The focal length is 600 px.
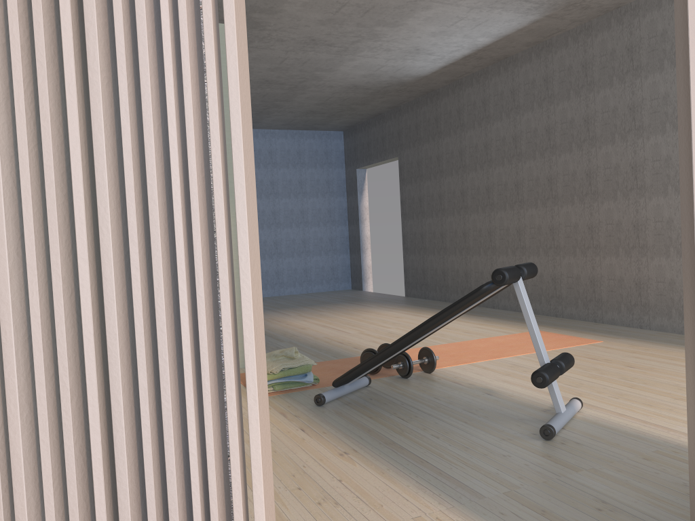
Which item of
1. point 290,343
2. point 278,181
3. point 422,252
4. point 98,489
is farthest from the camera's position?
point 278,181

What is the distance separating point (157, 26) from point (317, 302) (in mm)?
7978

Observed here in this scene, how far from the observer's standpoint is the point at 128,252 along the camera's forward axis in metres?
0.81

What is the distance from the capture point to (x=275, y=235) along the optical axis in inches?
394

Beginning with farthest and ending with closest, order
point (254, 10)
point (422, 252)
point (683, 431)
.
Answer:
1. point (422, 252)
2. point (254, 10)
3. point (683, 431)

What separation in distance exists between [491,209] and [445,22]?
2.34m

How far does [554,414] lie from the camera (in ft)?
9.73

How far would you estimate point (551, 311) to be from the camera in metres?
6.15

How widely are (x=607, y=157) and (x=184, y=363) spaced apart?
534cm

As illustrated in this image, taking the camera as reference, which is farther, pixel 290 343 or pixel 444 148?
pixel 444 148

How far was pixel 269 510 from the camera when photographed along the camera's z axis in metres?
0.88

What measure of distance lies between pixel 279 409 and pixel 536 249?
154 inches

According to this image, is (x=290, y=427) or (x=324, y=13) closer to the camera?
(x=290, y=427)

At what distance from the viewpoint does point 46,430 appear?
29.2 inches

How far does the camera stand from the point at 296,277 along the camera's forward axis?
33.4 ft

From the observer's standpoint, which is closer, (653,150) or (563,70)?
(653,150)

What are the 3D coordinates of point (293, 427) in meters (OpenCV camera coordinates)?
(-0.27, 0.83, 2.98)

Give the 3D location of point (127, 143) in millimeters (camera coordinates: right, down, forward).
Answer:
(-283, -151, 774)

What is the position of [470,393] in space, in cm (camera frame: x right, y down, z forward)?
(70, 76, 343)

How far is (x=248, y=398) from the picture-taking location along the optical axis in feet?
2.79

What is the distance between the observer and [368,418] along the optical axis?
305 centimetres

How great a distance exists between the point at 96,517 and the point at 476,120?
685cm

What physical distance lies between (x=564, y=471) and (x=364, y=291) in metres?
7.80
